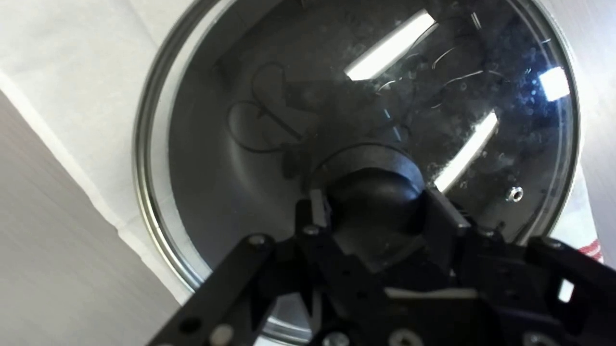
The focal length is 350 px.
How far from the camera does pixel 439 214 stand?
0.487ft

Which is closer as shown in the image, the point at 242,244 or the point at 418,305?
the point at 418,305

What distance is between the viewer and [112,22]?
0.905ft

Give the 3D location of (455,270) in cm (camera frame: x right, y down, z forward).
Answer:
(5.6, 3.7, 13.6)

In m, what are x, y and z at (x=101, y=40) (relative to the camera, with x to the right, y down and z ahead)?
(-0.165, -0.106, 0.280)

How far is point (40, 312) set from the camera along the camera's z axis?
1.186ft

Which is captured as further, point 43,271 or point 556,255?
point 43,271

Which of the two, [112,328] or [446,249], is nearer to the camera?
[446,249]

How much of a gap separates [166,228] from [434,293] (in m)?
0.152

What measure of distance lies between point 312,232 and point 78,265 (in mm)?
324

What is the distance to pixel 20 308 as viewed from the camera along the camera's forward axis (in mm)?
359

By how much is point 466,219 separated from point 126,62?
278 mm

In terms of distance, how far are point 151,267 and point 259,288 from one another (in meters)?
0.286

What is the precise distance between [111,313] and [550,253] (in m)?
0.397

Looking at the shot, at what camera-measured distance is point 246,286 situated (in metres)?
0.097

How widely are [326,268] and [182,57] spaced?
139 mm

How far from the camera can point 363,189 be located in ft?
0.511

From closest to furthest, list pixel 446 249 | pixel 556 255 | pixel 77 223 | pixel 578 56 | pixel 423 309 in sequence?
pixel 423 309
pixel 556 255
pixel 446 249
pixel 578 56
pixel 77 223

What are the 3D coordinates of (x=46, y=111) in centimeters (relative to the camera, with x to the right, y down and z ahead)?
(-22.1, -5.3, 29.7)

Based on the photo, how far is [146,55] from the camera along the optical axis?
285mm

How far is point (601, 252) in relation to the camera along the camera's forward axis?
0.359 meters

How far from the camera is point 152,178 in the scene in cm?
19.4

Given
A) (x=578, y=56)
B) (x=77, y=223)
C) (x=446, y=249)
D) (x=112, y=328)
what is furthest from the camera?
(x=112, y=328)
